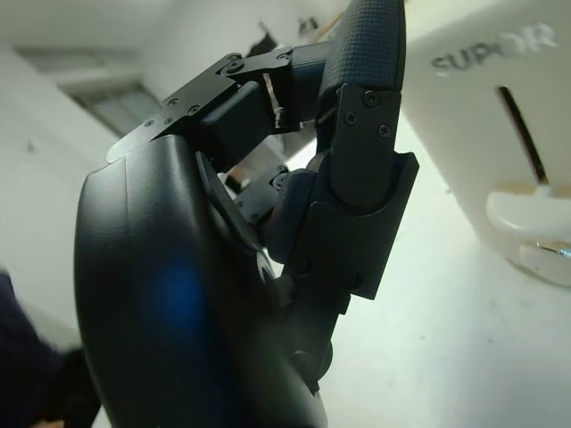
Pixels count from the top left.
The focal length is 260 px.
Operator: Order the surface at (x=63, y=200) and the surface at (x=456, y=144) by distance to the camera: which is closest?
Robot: surface at (x=456, y=144)
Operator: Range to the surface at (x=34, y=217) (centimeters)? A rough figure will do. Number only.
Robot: 214
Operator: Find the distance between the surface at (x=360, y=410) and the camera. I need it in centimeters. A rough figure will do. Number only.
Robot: 19
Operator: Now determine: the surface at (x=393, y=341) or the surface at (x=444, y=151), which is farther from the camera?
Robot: surface at (x=393, y=341)
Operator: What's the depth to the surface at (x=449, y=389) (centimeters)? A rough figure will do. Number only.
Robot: 16
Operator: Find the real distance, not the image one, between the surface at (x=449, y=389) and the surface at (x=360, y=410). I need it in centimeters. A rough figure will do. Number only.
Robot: 6
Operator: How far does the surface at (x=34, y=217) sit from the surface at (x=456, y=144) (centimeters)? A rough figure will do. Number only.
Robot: 290
